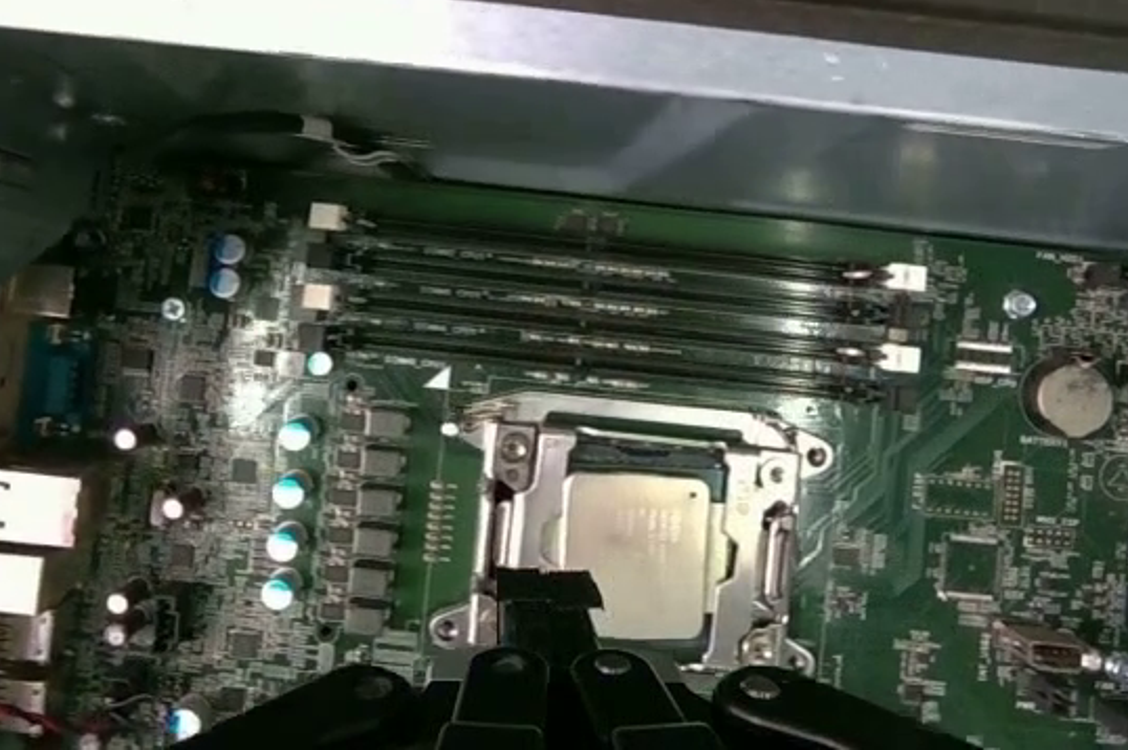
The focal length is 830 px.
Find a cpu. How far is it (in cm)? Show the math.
Pixel: (648, 531)
Opposite edges: (562, 557), (707, 557)
Size in pixels = 707 - 562 = 145 px
Actual size ≈ 3.8 cm
Distance from the camera = focal length × actual size / size in pixels = 830 × 3.8 / 145 = 21.8 cm
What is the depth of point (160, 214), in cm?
22.5
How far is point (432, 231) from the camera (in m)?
0.224
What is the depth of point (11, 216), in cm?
15.5
